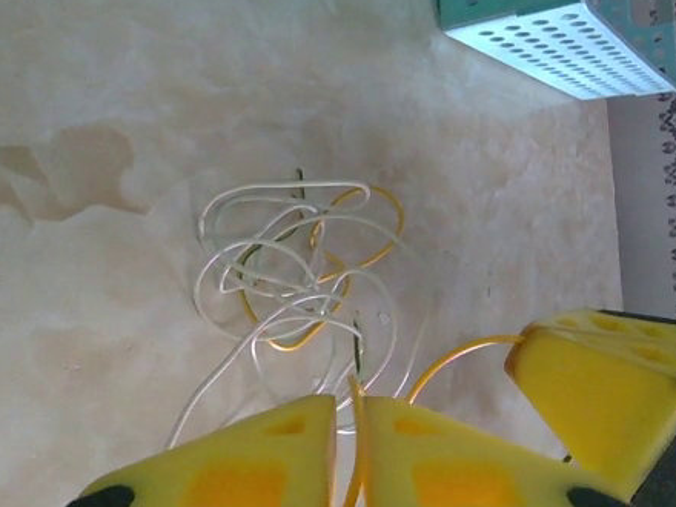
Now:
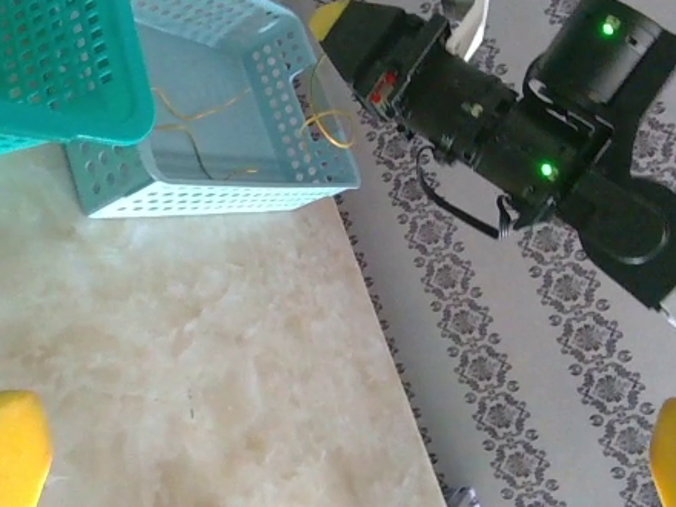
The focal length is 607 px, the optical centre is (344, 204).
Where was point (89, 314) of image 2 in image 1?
[431, 146]
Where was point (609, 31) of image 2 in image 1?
moved
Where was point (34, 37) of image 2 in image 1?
out of view
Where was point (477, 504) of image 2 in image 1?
hidden
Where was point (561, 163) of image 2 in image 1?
out of view
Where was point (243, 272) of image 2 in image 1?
[539, 153]
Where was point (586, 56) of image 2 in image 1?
moved
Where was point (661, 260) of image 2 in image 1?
moved
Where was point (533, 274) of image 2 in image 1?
out of view
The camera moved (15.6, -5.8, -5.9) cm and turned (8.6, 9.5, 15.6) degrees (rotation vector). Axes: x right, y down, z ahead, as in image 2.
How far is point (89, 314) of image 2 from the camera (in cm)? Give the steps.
In image 1: (431, 146)
Lens distortion: small
Corrected for the turn = (431, 146) rotated by (-8.6, -9.5, -15.6) degrees = (324, 229)
Shift in x = 324 − 89 = 235 px
Pixels from centre = 324 − 344 = -20 px
Depth = (focal length × move right − pixels from centre × move ahead) / shift = (607 × 15.6 − (-20) × (-5.9)) / 235 = (9469.2 − 118) / 235 = 9351.2 / 235 = 39.8 cm
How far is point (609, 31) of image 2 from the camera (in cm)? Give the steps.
In image 1: it moved, so can't triangulate
Depth ≈ 32.2 cm
